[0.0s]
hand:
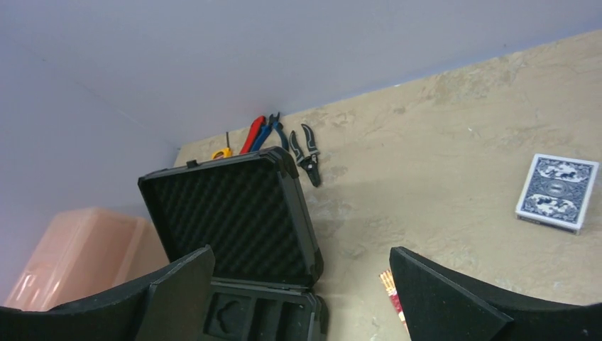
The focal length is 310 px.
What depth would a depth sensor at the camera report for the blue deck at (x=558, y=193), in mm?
375 mm
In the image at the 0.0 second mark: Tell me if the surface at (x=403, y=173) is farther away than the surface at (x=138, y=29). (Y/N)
N
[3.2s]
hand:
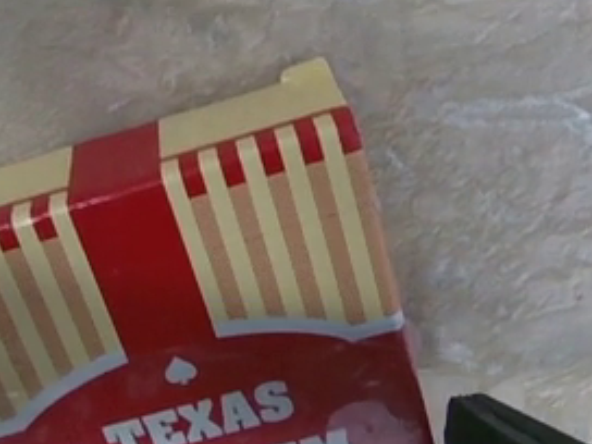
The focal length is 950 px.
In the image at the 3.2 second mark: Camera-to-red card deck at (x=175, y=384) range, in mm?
136 mm
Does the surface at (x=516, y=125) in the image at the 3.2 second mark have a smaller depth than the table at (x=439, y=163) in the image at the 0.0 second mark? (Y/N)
Y
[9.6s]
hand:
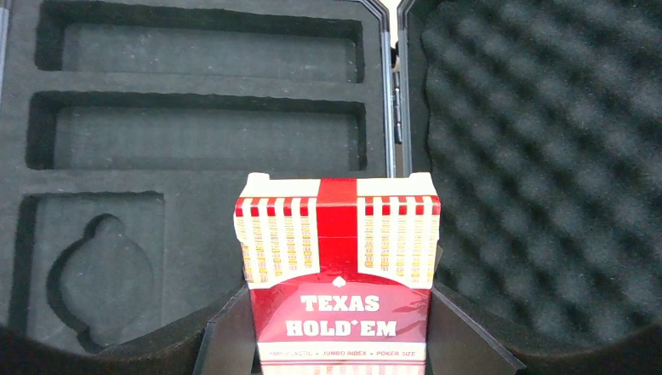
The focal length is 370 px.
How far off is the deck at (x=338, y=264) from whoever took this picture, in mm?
121 mm
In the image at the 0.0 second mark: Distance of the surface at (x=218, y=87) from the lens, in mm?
737 mm
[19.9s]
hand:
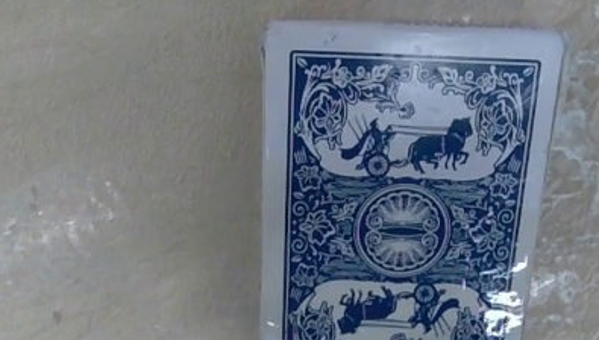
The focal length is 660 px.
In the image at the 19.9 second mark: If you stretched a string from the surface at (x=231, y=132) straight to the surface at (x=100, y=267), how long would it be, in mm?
52 mm
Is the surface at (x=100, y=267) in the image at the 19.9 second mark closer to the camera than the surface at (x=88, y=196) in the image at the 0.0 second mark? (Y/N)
Y
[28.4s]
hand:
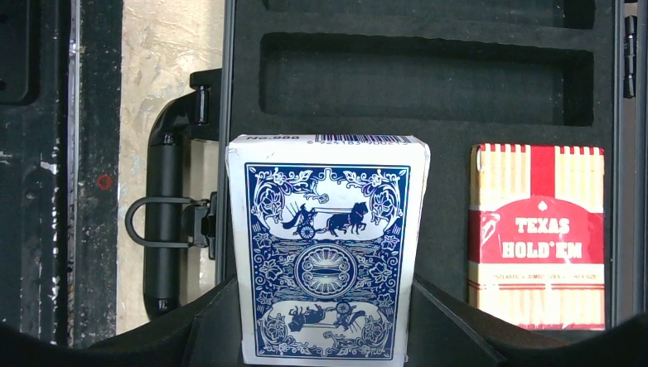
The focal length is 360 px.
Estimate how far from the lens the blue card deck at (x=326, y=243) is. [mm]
123 mm
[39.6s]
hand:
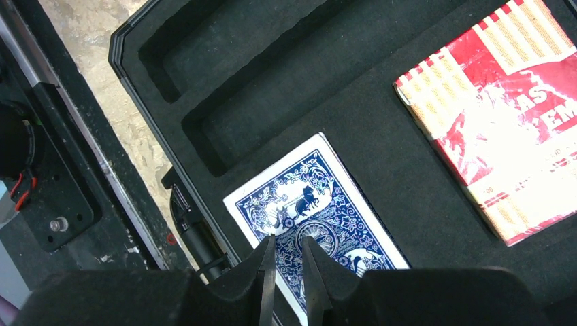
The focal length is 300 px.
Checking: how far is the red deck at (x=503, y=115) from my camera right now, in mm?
127 mm
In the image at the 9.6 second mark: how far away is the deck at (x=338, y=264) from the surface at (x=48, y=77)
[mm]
185 mm
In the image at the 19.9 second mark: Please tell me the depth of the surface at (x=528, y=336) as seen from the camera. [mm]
179 mm
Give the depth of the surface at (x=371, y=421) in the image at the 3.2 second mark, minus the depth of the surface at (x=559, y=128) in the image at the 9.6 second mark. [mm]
-32 mm
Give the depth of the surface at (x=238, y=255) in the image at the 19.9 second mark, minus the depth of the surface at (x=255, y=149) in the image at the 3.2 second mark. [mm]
54 mm
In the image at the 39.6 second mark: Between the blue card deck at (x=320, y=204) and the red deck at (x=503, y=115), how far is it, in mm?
91 mm
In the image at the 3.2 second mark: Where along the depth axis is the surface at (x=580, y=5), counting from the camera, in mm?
141 mm
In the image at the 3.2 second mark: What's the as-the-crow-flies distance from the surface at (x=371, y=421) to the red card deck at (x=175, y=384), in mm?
30 mm
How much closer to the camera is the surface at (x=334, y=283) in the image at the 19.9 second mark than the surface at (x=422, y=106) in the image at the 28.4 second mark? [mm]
46 mm
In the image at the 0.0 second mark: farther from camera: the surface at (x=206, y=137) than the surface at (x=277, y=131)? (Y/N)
Y
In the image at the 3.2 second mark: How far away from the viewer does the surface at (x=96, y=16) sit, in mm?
130 mm
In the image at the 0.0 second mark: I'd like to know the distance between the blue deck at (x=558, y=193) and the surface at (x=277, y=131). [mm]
541 mm
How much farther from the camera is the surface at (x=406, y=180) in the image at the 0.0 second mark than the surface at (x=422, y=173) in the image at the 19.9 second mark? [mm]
363 mm
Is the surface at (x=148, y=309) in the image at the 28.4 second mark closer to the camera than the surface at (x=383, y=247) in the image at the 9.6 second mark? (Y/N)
N
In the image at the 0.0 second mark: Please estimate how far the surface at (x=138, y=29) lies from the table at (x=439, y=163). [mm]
637 mm
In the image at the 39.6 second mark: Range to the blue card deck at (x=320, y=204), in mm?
150 mm
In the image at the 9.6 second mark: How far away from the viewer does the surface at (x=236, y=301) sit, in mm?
108 mm
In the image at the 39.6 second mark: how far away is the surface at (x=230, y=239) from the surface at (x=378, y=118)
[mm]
105 mm
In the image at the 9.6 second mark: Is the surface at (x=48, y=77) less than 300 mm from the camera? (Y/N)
Y
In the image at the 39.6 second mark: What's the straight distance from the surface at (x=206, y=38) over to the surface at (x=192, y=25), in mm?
11 mm
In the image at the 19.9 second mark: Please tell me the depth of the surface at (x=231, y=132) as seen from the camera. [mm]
170 mm
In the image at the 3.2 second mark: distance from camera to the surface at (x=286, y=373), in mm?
138 mm
